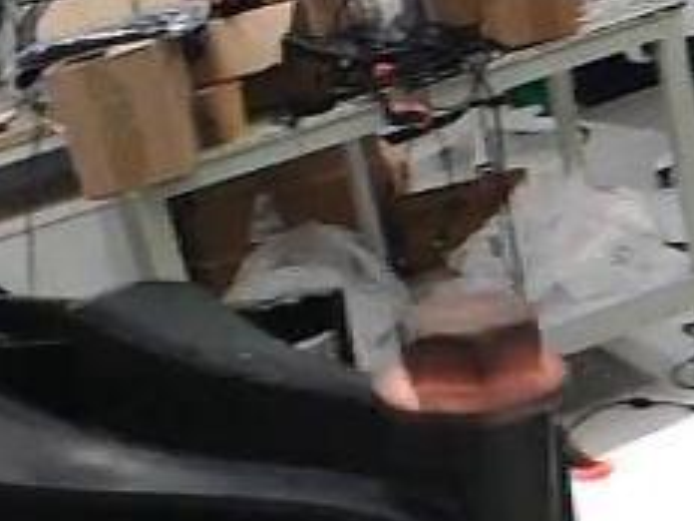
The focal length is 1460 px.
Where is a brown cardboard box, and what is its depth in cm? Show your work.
Pixel: (121, 100)
Endpoints: (110, 52), (148, 185)
Span in pixels = sqrt((148 - 110)^2 + (185 - 52)^2) = 138 px
Actual span: about 19.7 cm
Depth = focal length * actual span / span in pixels = 1460 * 19.7 / 138 = 208.4 cm
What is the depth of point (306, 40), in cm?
231.3
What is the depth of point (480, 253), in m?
2.638
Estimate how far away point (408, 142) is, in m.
2.779
